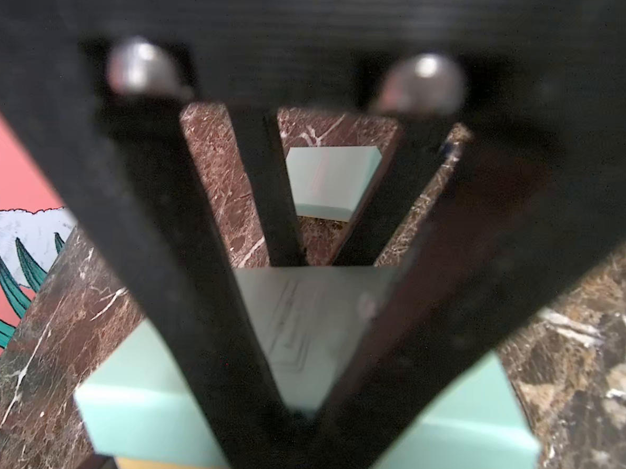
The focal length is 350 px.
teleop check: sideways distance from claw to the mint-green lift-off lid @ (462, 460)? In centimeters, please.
Right 2.6cm.
